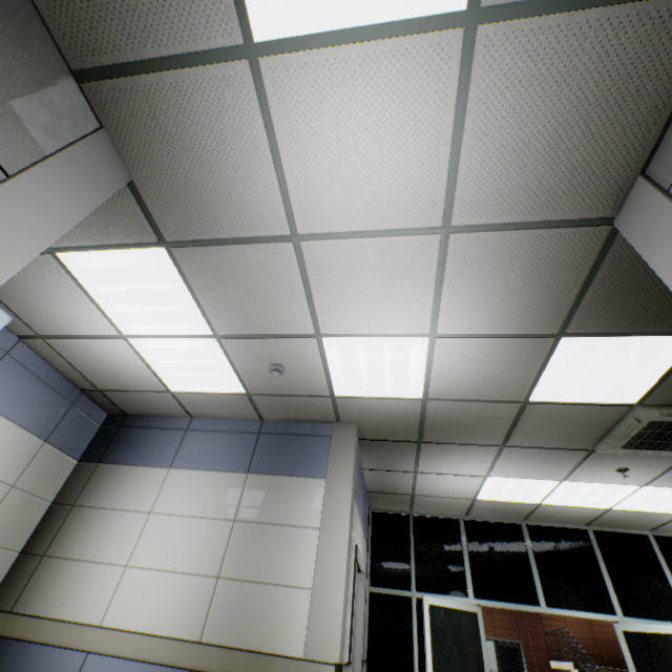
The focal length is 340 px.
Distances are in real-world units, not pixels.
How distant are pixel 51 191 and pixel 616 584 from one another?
839 cm

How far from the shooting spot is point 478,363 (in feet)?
10.1

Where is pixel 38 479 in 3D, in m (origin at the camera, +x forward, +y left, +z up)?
(3.81, 3.38, -1.63)

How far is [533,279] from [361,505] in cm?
411

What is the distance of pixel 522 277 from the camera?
236 centimetres

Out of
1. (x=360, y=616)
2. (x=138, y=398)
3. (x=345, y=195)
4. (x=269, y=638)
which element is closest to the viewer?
(x=345, y=195)

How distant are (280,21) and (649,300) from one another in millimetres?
2871

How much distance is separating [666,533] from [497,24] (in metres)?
8.05

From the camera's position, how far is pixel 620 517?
17.9 feet

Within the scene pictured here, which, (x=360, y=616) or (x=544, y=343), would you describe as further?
(x=360, y=616)

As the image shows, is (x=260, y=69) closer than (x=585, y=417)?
Yes

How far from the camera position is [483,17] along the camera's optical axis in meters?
1.45

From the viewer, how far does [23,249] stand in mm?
1510

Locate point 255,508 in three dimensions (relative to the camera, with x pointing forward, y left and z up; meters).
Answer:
(3.63, 0.87, -1.87)

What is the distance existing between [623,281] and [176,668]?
461 centimetres

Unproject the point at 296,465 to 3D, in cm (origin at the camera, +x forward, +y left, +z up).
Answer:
(390, 46, -151)

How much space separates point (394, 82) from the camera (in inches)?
64.3

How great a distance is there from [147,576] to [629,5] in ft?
17.0

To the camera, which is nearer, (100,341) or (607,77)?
(607,77)

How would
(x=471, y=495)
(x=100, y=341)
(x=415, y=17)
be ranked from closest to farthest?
(x=415, y=17), (x=100, y=341), (x=471, y=495)

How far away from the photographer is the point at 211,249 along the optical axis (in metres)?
2.48

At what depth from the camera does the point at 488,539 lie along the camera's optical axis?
6.00 metres

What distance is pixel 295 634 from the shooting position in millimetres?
2885
